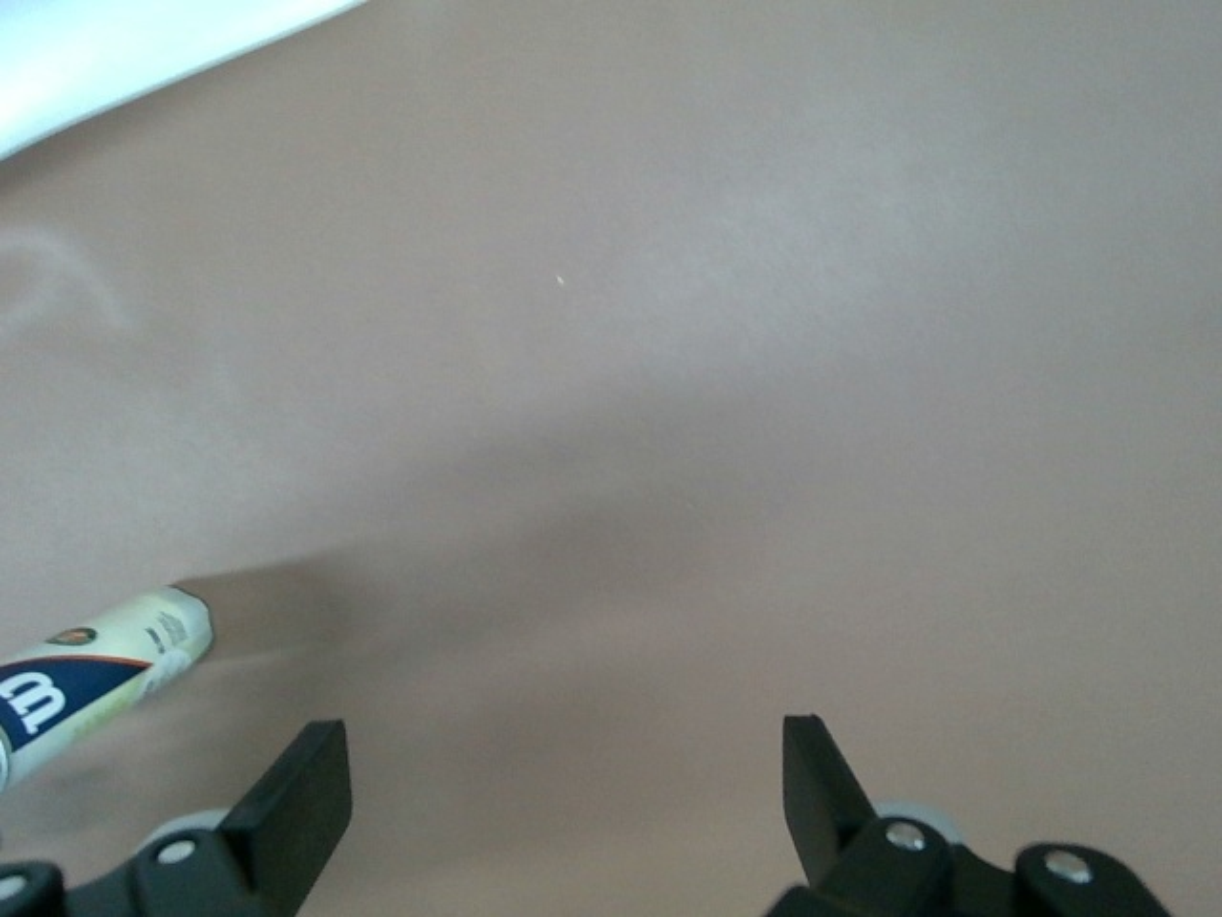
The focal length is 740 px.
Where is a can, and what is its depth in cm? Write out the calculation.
Position in the image: (96, 669)
Endpoints: (60, 633), (114, 714)
Size in the image = sqrt((114 - 60)^2 + (714 - 633)^2) = 97 px
Real size: about 6.8 cm
Depth = focal length * real size / size in the image = 740 * 6.8 / 97 = 51.9 cm
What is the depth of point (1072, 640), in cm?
57.5
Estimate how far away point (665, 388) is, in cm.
57.0
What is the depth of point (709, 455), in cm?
57.5
